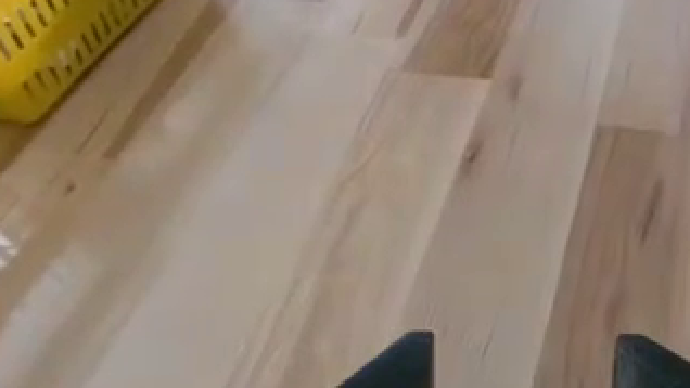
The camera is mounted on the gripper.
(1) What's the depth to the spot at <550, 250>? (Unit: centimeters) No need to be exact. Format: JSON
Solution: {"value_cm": 21}
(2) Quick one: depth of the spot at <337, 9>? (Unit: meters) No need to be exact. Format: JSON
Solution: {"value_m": 0.33}
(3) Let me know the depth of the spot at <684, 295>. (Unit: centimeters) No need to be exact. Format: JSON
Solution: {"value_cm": 19}
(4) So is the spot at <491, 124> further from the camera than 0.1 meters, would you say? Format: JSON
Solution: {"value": true}
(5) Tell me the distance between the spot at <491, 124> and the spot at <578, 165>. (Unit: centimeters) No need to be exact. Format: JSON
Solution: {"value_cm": 4}
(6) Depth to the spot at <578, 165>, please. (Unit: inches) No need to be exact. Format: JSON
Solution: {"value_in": 9}
